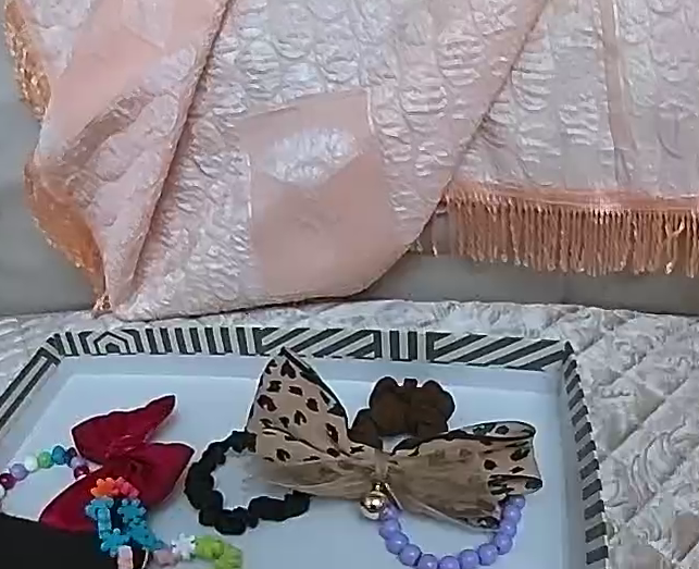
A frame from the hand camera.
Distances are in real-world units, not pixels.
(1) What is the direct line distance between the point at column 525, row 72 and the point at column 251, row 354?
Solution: It's about 25.1 centimeters.
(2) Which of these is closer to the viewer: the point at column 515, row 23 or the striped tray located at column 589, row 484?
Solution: The nearer one is the striped tray located at column 589, row 484.
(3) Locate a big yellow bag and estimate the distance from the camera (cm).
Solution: I'd need a view that shows the big yellow bag, and this one doesn't.
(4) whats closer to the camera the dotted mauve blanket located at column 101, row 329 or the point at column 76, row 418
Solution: I don't see any dotted mauve blanket in this image.
